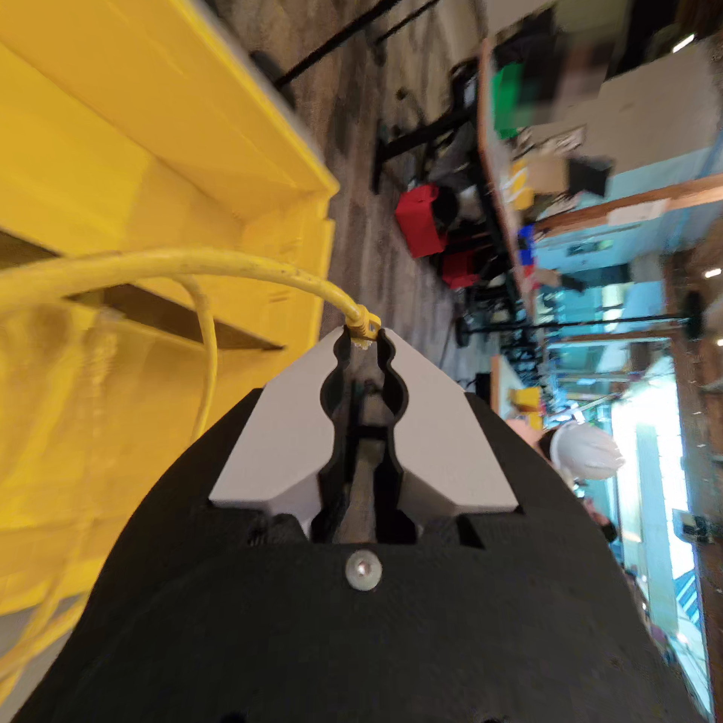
Please compare the spot at [403, 532] and the spot at [168, 58] and say which is nearer to the camera.
A. the spot at [403, 532]
B. the spot at [168, 58]
B. the spot at [168, 58]
Need to know if the spot at [686, 41] is further from the camera than the spot at [387, 205].
A. No
B. Yes
B. Yes
Can you tell how far the spot at [14, 298] is from the camera?
A. 0.07 m
B. 0.05 m
B. 0.05 m
Give me the range from the camera to the spot at [318, 424].
A. 0.08 m
B. 0.05 m
A. 0.08 m
Please tell me the depth of the spot at [626, 175] as seen from the camera.
A. 4.98 m
B. 3.39 m
A. 4.98 m
